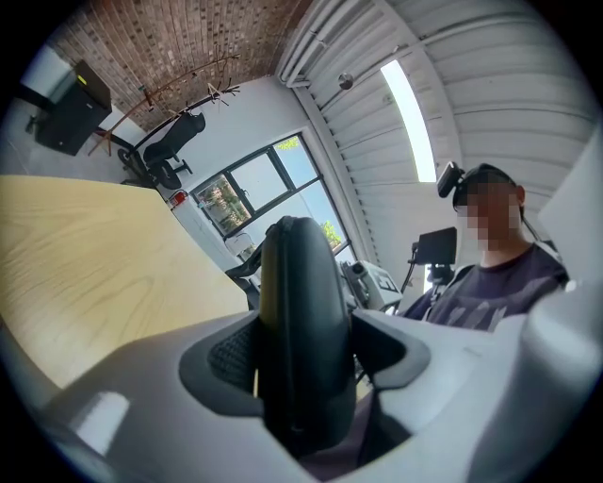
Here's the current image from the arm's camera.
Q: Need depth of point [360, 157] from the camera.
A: 194.7cm
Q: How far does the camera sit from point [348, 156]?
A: 212.8cm
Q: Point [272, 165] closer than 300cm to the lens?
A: Yes
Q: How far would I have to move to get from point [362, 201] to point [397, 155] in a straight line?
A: 113.8cm
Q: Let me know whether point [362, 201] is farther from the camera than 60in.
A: Yes
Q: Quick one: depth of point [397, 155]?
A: 145.9cm
